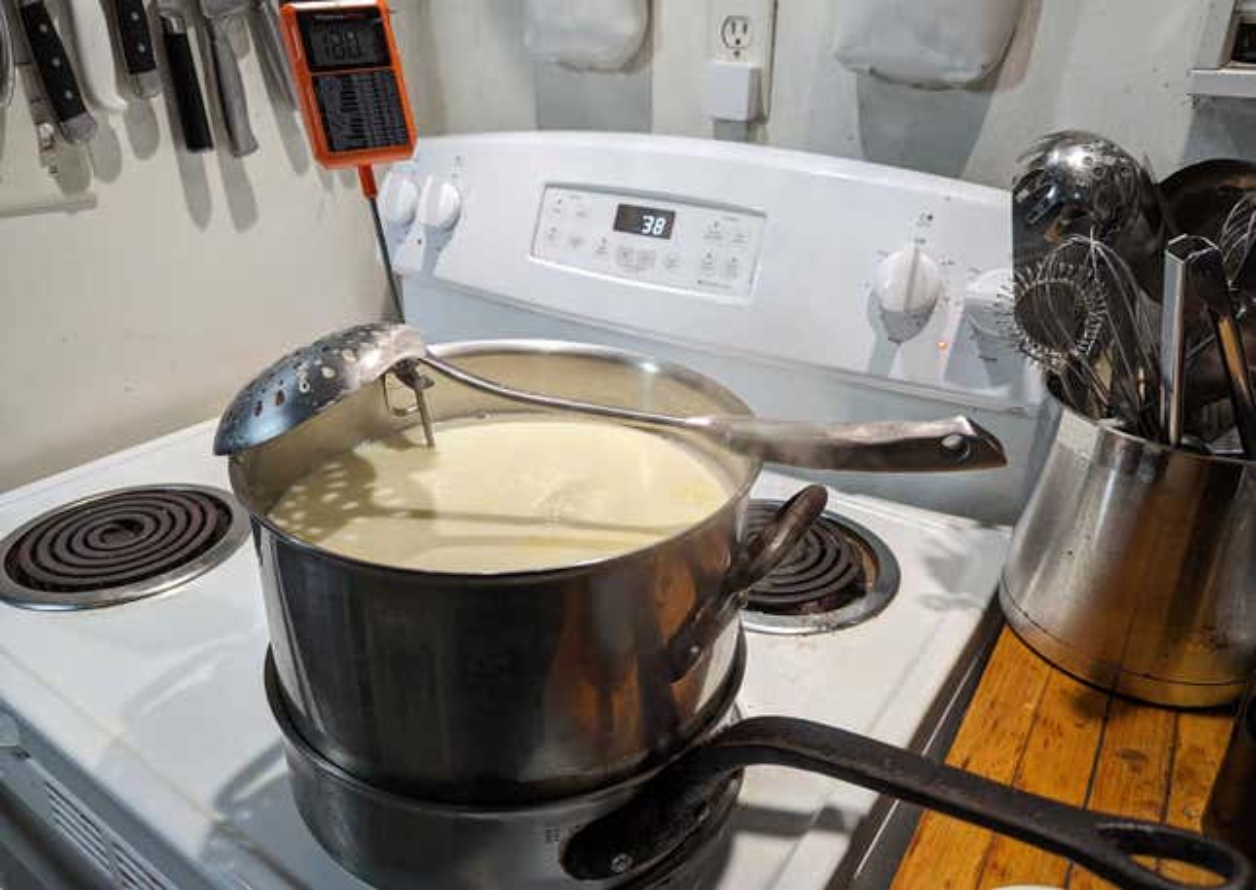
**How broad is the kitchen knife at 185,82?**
2.5 cm.

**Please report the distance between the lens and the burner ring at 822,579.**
91.8 cm.

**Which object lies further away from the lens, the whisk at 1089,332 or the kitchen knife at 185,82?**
The kitchen knife.

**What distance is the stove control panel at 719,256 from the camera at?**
104.1 cm.

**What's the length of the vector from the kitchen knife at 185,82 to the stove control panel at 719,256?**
53.8 cm.

